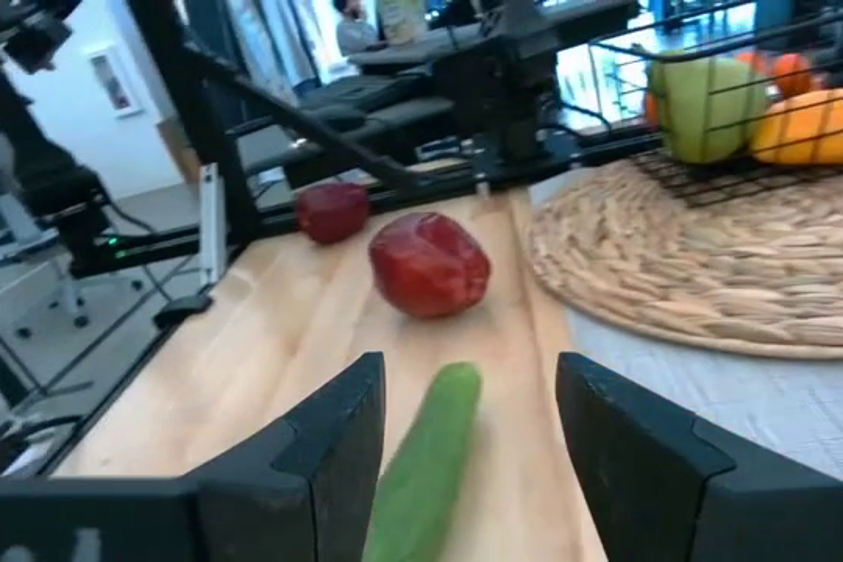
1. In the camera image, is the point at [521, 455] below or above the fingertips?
The point at [521, 455] appears below the fingertips in the camera image.
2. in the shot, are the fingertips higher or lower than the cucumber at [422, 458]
In the shot, the fingertips appear higher than the cucumber at [422, 458].
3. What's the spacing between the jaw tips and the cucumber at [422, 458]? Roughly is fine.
The cucumber at [422, 458] is 14 centimetres away.
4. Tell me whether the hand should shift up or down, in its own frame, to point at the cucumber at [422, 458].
Move down.
